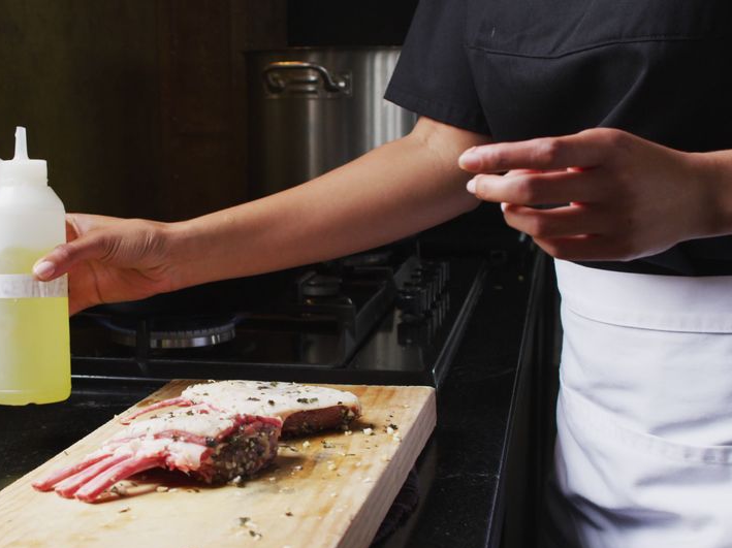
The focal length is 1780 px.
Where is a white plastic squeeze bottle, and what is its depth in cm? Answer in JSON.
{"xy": [18, 290], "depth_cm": 148.3}
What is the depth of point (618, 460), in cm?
162.2
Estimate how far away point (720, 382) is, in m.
1.549
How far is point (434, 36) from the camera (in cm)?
178.4
